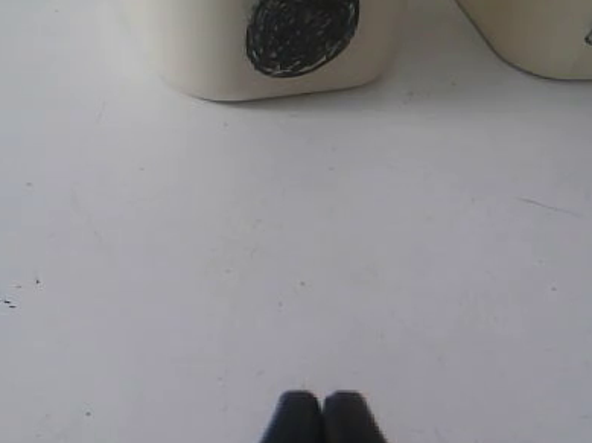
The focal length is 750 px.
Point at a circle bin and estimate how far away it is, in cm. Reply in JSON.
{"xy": [241, 20], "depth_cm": 43.8}
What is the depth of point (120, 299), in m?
0.340
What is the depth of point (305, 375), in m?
0.319
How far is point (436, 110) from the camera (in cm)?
50.6
